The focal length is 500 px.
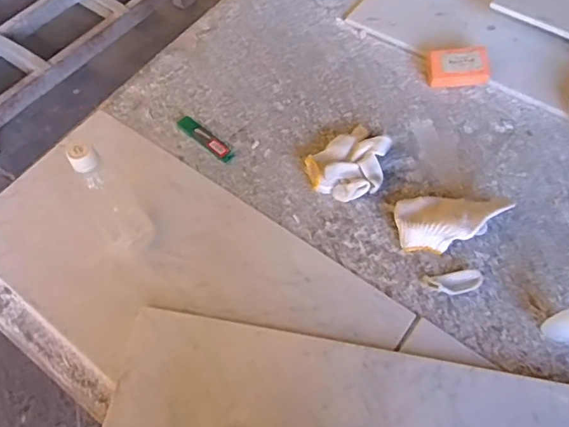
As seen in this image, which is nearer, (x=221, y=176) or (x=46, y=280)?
(x=46, y=280)

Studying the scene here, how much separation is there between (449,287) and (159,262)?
39.6 centimetres

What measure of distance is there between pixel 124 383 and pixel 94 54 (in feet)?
5.313

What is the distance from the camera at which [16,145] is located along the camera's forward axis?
1852 millimetres

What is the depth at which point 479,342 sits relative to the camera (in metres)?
0.656

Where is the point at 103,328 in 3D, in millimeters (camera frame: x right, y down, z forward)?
(-238, 150, 649)

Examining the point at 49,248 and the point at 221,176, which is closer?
the point at 49,248

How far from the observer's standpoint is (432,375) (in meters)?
0.612

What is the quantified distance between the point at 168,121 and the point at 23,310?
36.9 centimetres

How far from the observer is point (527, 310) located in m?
0.675

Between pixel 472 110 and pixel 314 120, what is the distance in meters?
0.257

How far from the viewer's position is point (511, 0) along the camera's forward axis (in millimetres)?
915

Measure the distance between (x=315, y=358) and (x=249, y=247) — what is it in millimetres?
178

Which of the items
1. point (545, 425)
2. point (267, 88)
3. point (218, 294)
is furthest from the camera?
point (267, 88)

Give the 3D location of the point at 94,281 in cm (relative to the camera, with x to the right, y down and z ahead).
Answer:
(-26.4, 9.4, 68.3)

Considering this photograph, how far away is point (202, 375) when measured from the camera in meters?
0.617

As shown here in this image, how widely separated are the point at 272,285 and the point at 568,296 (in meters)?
0.386

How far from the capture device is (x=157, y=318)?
65.6 centimetres

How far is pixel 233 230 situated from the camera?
0.722 metres

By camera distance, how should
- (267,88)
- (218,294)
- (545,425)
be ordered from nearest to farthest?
(545,425) → (218,294) → (267,88)

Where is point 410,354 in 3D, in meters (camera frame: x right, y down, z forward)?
(0.153, 0.172, 0.635)

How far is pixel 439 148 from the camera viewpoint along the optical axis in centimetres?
80.6
